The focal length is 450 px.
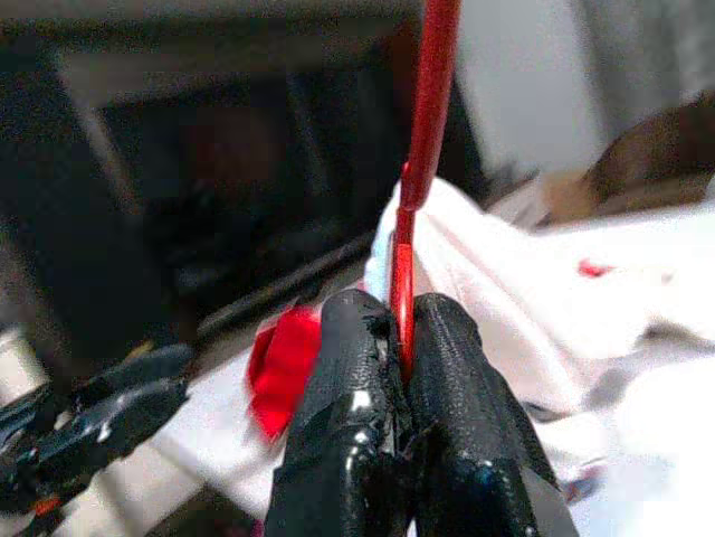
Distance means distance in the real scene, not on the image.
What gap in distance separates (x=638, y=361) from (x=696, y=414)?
72mm

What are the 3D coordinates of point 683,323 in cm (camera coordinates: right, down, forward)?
(27.7, 4.7, 37.8)

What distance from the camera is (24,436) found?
221mm

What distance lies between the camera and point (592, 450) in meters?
0.297

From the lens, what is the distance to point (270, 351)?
501 mm

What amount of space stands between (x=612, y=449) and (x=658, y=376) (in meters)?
0.089

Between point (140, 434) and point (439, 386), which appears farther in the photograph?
point (140, 434)

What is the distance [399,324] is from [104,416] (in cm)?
19.3

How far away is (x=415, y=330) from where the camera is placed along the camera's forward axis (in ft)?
0.264

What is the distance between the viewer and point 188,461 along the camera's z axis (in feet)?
1.628

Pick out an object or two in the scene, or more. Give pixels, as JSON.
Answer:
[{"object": "red bar", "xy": [419, 169]}]

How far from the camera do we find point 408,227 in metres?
0.096

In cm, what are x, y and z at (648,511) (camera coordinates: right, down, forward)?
(16.0, 13.4, 24.6)

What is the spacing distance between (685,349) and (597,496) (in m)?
0.171

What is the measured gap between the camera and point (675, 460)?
27.1 centimetres

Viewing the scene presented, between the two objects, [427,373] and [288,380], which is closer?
[427,373]

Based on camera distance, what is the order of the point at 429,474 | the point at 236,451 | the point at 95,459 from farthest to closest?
the point at 236,451 > the point at 95,459 > the point at 429,474

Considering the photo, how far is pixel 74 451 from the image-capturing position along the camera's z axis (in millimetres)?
208
